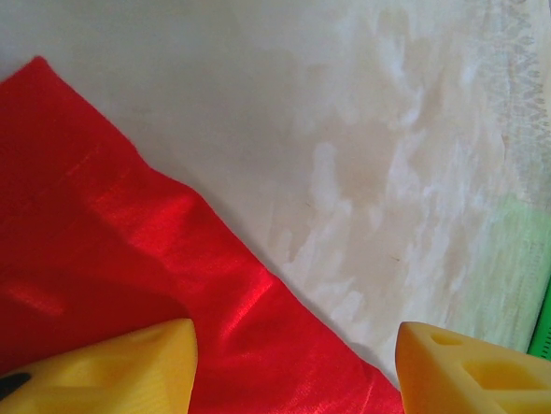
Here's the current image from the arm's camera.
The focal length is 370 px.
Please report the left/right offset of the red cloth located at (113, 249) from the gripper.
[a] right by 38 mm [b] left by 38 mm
b
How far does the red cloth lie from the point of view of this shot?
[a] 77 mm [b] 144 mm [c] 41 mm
a
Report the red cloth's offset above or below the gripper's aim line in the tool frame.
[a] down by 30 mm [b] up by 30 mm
b
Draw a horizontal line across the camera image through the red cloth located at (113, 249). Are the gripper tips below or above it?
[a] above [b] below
b
